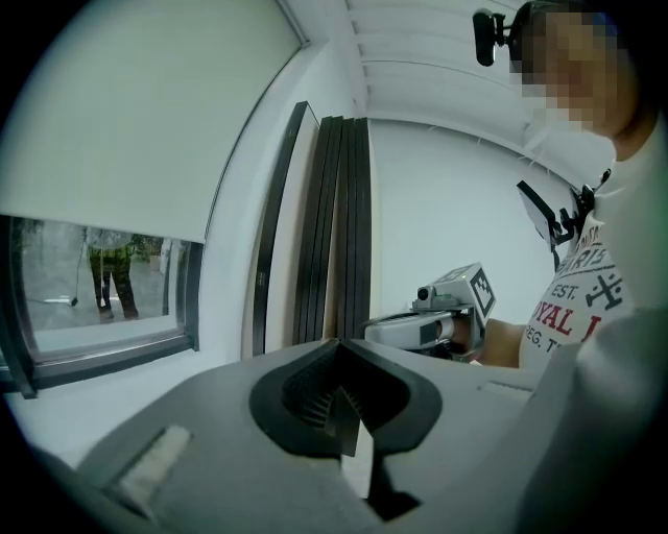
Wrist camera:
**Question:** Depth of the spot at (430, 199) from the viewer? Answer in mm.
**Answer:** 1316 mm

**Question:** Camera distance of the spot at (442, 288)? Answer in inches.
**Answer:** 7.5 in

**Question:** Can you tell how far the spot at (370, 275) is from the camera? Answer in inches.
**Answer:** 22.3 in

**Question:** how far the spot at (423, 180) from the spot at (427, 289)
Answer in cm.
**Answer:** 160.7 cm

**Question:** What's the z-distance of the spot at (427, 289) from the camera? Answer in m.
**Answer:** 0.206 m

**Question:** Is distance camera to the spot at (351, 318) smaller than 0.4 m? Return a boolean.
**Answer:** false

